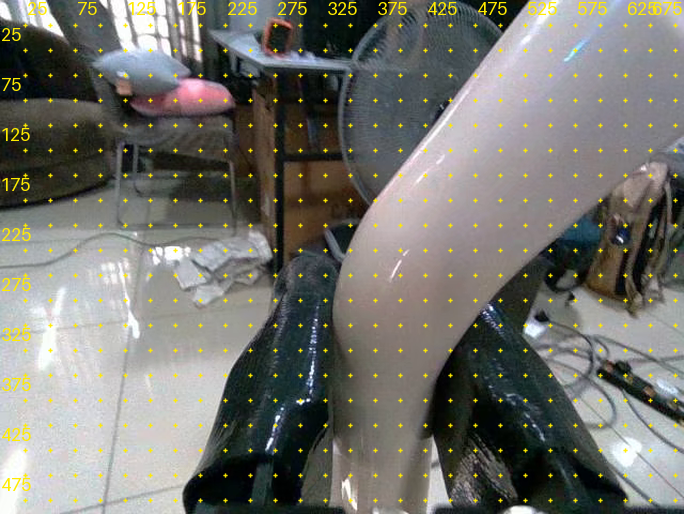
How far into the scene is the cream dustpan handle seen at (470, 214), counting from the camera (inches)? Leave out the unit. 2.3
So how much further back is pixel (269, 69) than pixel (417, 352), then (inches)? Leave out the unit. 33.2
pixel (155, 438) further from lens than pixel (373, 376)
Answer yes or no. Yes.
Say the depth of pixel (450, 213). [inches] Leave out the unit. 2.3
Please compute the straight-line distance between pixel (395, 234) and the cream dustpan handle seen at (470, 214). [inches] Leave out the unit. 0.4
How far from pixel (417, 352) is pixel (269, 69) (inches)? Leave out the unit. 37.3
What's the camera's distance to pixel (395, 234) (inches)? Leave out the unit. 2.4
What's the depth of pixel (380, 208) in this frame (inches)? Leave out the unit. 2.6
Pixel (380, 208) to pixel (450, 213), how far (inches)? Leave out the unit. 0.4
